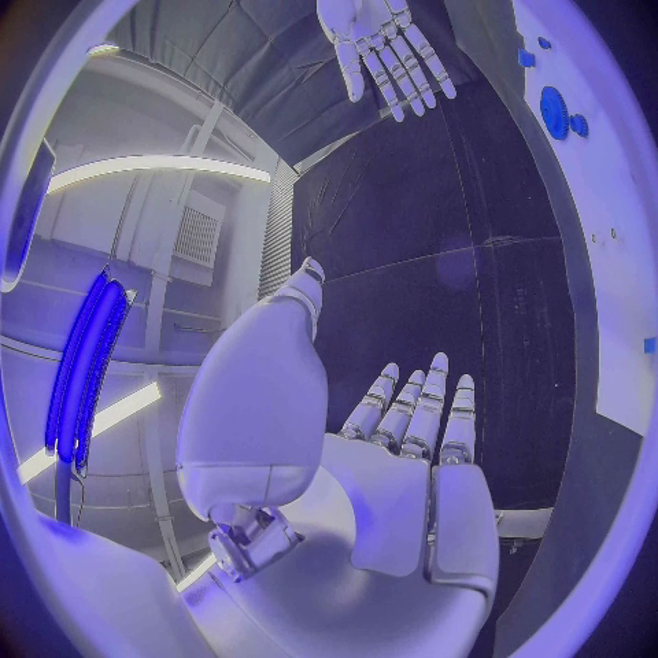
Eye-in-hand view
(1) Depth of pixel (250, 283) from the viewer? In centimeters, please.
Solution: Approximately 166.2 cm.
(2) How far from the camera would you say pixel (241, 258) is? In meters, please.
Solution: Approximately 1.796 m.
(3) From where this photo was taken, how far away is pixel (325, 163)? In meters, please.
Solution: Approximately 1.103 m.
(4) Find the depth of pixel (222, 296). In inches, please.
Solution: Approximately 72.7 in.
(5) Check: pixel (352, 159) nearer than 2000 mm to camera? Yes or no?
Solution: Yes.
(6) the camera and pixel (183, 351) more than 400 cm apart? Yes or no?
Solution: No.
